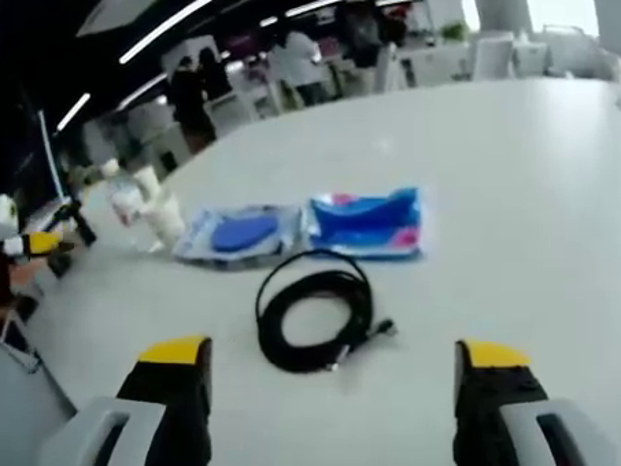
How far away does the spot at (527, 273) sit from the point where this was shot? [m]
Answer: 0.198 metres
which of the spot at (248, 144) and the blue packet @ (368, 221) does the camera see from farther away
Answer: the spot at (248, 144)
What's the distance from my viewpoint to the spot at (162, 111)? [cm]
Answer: 427.9 centimetres
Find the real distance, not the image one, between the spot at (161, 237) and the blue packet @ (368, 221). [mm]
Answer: 331 millimetres
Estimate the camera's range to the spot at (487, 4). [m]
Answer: 3.214 metres
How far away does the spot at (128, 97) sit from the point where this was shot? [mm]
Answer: 3976 millimetres
